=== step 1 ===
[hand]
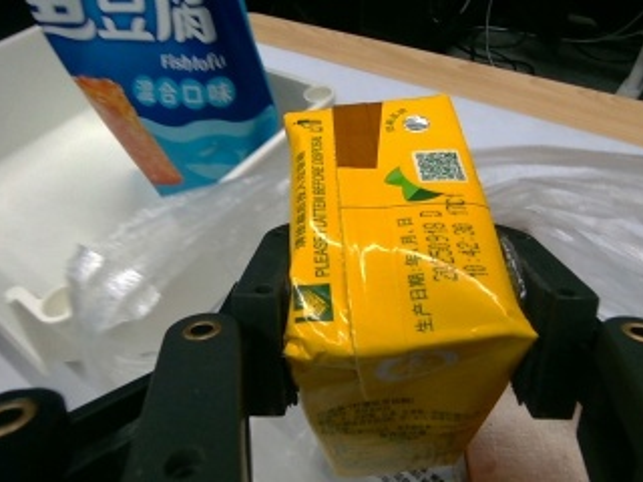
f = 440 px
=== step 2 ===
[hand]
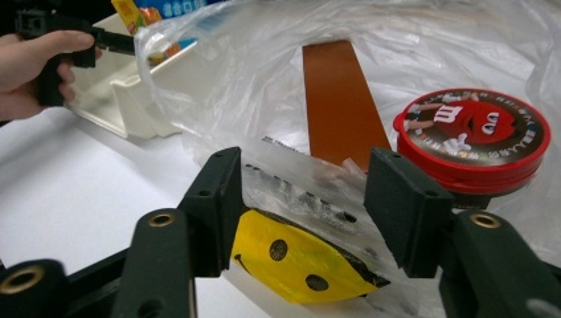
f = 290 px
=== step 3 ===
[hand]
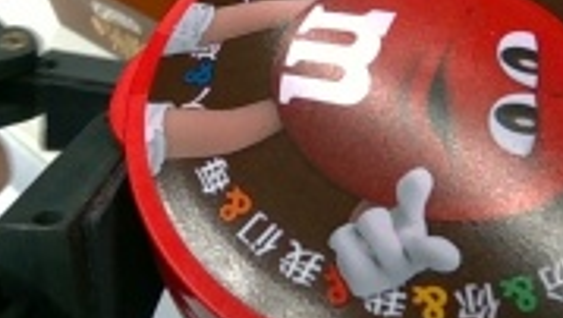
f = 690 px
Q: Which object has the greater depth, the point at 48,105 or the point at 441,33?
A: the point at 48,105
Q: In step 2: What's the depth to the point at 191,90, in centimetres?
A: about 30.9 cm
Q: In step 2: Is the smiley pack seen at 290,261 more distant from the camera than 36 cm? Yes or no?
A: no
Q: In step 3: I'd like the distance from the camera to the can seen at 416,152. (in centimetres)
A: about 7.3 cm
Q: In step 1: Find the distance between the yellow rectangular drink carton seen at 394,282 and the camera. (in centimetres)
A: about 6.4 cm
